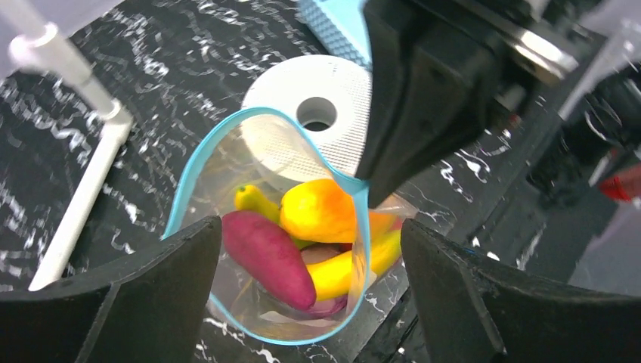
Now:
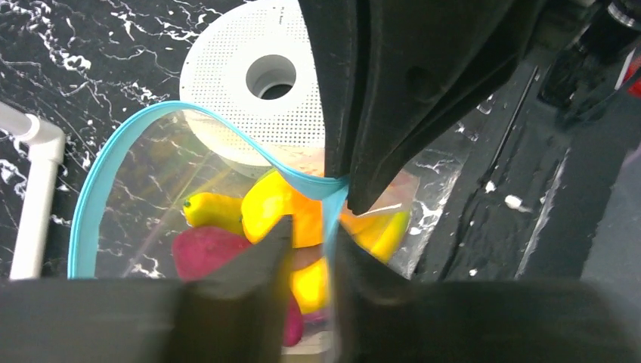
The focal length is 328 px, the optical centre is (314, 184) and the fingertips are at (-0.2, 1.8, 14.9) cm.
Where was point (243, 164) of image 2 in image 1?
[280, 176]
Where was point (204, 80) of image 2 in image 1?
[263, 104]
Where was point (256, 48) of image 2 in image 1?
[309, 90]
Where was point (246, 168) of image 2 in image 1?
[280, 180]
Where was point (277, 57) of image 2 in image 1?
[324, 100]
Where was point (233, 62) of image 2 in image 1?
[288, 96]
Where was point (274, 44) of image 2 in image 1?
[325, 90]
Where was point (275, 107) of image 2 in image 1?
[316, 138]
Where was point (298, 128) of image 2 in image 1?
[331, 158]
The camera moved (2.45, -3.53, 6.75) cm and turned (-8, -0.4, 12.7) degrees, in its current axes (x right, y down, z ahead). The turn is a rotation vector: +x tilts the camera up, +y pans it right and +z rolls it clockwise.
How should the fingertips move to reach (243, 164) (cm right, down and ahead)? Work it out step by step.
Match in image 1: (280, 176)
Lens distortion: small
Corrected for the turn = (280, 176) rotated by (8, 0.4, -12.7) degrees = (276, 138)
Shift in x = 276 - 243 = 33 px
Pixels from centre = 276 - 314 = -38 px
Depth = (focal length * move right - pixels from centre * move ahead) / shift = (328 * 2.45 - (-38) * 6.75) / 33 = (803.6 - (-256.5)) / 33 = 1060.1 / 33 = 32.1 cm
Right of the camera = (x - centre x) * depth / focal length = (243 - 314) * 32.1 / 328 = -6.9 cm
Down from the camera = (y - centre y) * depth / focal length = (164 - 184) * 32.1 / 328 = -2.0 cm
From the fingertips = (right, down, depth) - fingertips = (-6.9, -2.0, 32.1) - (-0.2, 1.8, 14.9) = (-6.7, -3.8, 17.2) cm
Would closing now pinch that exact spot? no
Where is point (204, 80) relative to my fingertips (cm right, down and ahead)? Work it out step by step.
Match in image 1: (263, 104)
Lens distortion: small
Corrected for the turn = (263, 104) rotated by (8, 0.4, -12.7) degrees = (241, 68)
Shift in x = 241 - 204 = 37 px
Pixels from centre = 241 - 314 = -73 px
Depth = (focal length * move right - pixels from centre * move ahead) / shift = (328 * 2.45 - (-73) * 6.75) / 37 = (803.6 - (-492.75)) / 37 = 1296.35 / 37 = 35.0 cm
Right of the camera = (x - centre x) * depth / focal length = (204 - 314) * 35.0 / 328 = -11.7 cm
Down from the camera = (y - centre y) * depth / focal length = (80 - 184) * 35.0 / 328 = -11.1 cm
From the fingertips = (right, down, depth) - fingertips = (-11.7, -11.1, 35.0) - (-0.2, 1.8, 14.9) = (-11.5, -12.9, 20.1) cm
Would closing now pinch that exact spot? no
